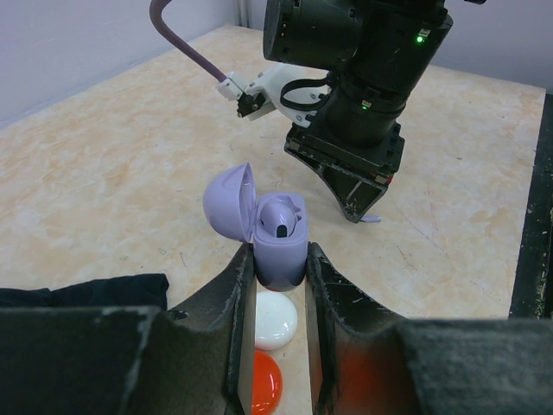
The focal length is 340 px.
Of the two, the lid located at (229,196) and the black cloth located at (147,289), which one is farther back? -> The black cloth
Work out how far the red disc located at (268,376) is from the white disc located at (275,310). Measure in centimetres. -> 5.0 centimetres
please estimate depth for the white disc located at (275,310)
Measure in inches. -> 10.8 inches
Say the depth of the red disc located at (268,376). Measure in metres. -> 0.242 metres
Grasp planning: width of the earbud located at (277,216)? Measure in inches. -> 0.5 inches
